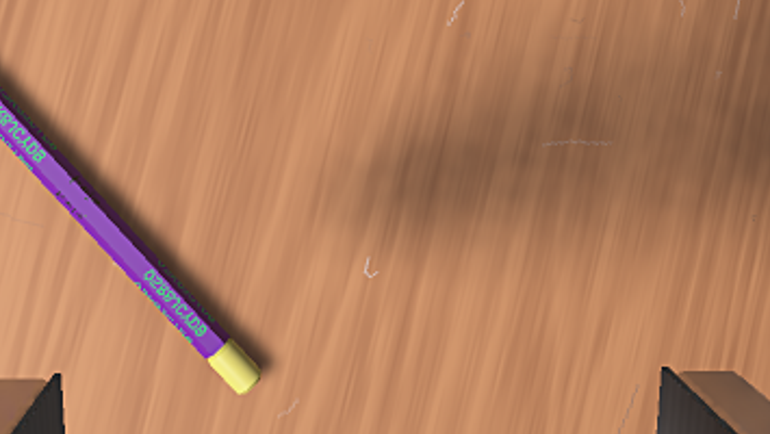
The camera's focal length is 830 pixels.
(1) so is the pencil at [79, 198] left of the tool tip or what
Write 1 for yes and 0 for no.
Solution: 1
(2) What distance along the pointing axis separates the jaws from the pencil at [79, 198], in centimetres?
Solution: around 8.7 centimetres
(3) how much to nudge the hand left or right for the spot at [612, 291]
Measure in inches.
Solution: right by 3.1 inches
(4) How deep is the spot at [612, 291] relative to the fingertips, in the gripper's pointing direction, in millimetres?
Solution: around 113 millimetres
